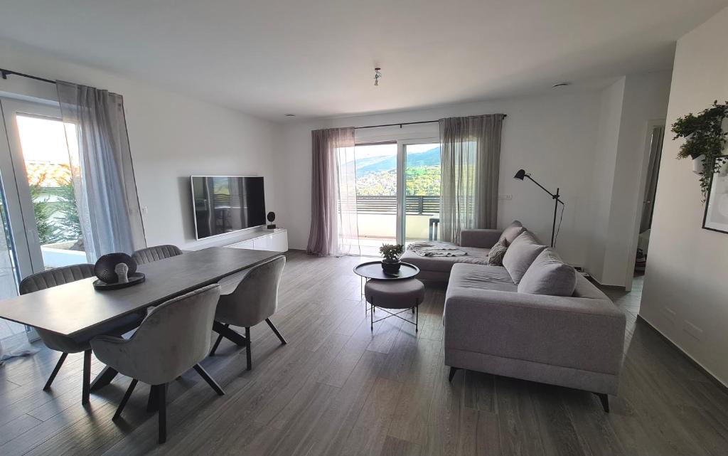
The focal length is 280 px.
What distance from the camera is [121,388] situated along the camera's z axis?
2.01 meters

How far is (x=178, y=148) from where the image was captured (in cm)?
379

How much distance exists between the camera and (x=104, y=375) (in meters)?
1.99

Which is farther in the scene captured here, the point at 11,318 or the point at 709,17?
the point at 709,17

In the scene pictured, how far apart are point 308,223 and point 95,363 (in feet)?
13.0

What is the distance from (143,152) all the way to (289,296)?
2477mm

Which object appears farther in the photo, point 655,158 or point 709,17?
point 655,158

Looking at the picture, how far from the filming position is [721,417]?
1693 mm

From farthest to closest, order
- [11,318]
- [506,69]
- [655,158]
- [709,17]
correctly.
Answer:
[655,158]
[506,69]
[709,17]
[11,318]

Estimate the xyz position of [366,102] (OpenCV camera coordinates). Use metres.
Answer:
(0.04, -1.93, 4.32)

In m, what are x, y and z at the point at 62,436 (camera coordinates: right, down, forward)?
(-1.74, 1.21, 1.62)

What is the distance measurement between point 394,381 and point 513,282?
1.53 meters

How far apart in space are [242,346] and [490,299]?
6.89 ft

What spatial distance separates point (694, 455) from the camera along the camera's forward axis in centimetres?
145

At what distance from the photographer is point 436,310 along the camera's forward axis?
318 cm

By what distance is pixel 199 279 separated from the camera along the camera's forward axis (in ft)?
6.75

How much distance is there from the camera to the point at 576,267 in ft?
14.0

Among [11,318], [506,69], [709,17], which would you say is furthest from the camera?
[506,69]

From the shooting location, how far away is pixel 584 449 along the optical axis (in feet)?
4.88

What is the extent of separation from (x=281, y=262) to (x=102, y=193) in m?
2.26

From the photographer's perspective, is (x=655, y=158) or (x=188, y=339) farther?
(x=655, y=158)

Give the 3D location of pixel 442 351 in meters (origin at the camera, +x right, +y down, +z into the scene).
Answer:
(0.67, 1.05, 2.39)

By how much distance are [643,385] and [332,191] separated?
15.5 ft
